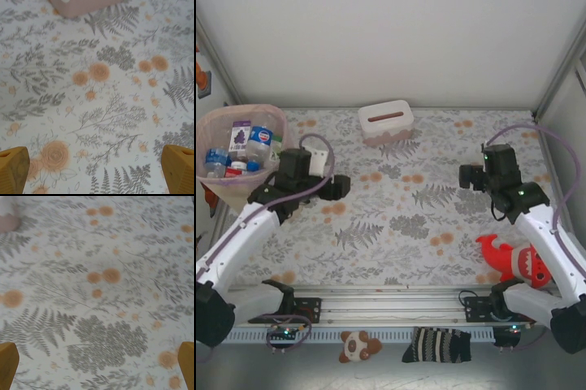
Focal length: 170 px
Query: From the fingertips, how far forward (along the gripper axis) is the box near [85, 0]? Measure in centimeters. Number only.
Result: 30.2
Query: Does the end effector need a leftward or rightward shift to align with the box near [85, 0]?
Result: left
